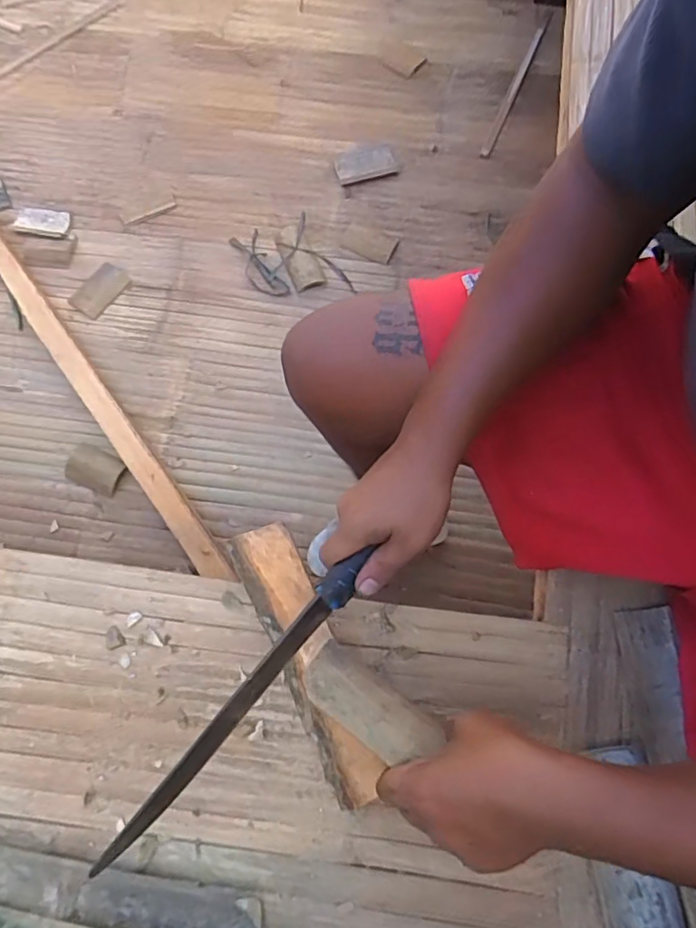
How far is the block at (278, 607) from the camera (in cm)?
49.2
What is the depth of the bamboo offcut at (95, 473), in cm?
104.9
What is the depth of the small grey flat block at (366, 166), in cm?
122.6
